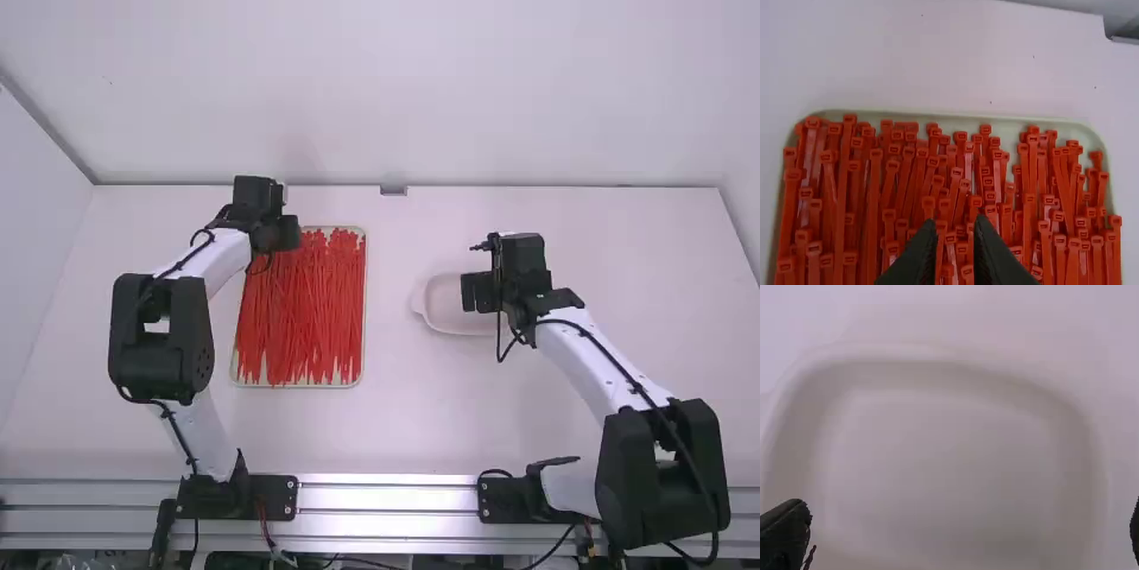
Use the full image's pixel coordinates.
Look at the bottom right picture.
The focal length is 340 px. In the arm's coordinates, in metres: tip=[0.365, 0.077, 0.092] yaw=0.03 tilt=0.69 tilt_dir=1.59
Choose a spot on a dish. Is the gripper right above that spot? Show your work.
Dish: at (935, 397)
Where the gripper would land: (973, 494)
Error right in the image ≈ -0.024 m
Error up in the image ≈ 0.063 m
Image right, in the arm's axes = (cos(yaw), sin(yaw)) = (cos(0.03), sin(0.03)) = (1.000, 0.030)
Image up, in the arm's axes = (-sin(yaw), cos(yaw)) = (-0.030, 1.000)
Move = error right · image right + error up · image up = -0.024 · (1.000, 0.030) + 0.063 · (-0.030, 1.000) = (-0.026, 0.062) m
Goal = tip + move = (0.365, 0.077) + (-0.026, 0.062) = (0.339, 0.139) m
Distance to move = √((-0.026)² + 0.062²) = 0.067 m
Lined up (within 0.02 m)? 0.067 ≥ 0.02, so no
